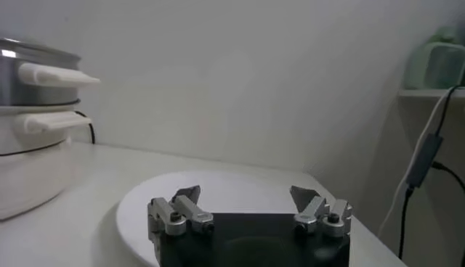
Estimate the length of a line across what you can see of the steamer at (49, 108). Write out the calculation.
True span ≈ 21.2 cm
Edges: (49, 48), (49, 198)
Span in the image = 198 − 48 = 150 px
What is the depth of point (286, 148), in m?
0.71
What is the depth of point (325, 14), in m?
0.64
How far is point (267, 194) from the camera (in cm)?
47.7
